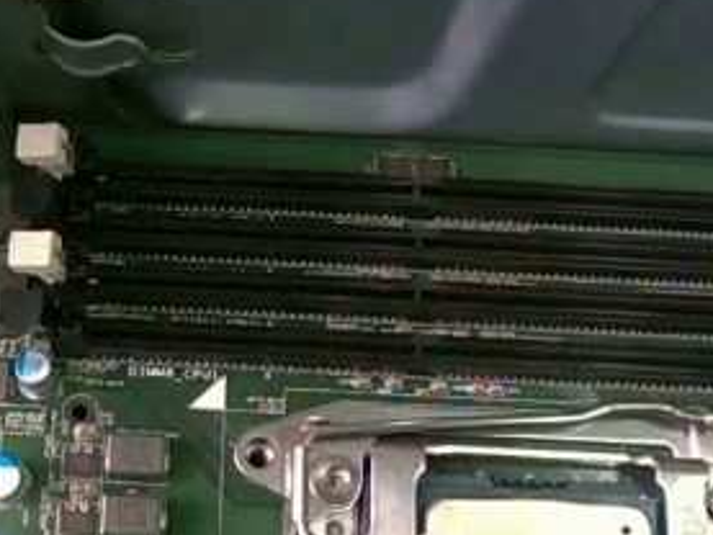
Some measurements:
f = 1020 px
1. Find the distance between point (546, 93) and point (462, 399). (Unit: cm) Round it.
It comes to 6 cm.
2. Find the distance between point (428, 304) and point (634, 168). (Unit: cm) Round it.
It comes to 5 cm.
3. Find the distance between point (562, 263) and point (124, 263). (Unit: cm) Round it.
It comes to 8 cm.
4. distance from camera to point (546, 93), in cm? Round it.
Approximately 20 cm.
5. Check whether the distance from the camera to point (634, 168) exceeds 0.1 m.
Yes.
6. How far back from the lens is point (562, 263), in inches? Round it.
Its depth is about 8 in.
